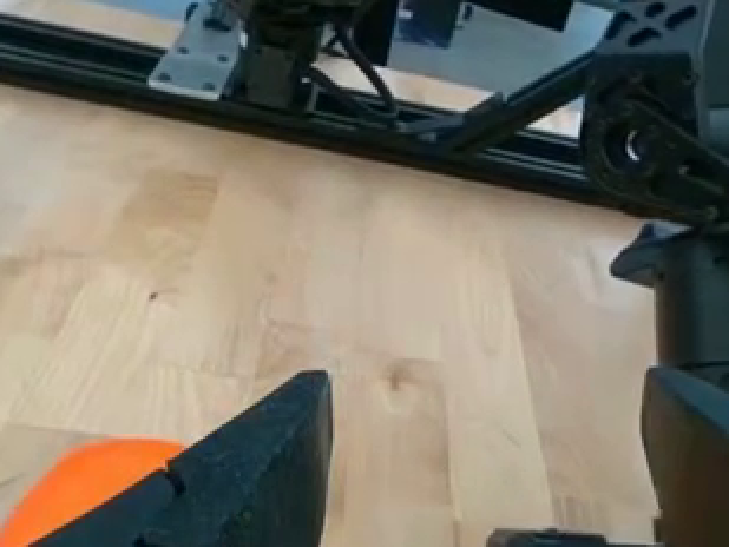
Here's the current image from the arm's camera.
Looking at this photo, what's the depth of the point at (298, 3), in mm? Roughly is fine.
509 mm

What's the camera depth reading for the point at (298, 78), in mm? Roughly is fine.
550 mm

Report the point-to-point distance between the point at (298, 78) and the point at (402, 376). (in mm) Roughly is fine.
260 mm

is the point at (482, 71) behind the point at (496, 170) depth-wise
yes

